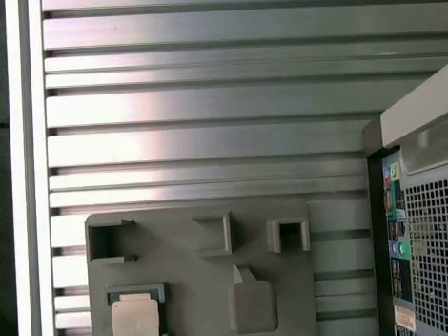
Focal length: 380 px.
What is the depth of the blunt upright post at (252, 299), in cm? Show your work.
Real span ≈ 2.8 cm
Endpoints: (230, 299), (275, 299)
Span in the image = 275 - 230 = 45 px
Depth = focal length * real span / span in the image = 380 * 2.8 / 45 = 23.6 cm
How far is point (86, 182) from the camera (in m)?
0.375
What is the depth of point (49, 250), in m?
0.372
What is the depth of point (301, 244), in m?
0.356
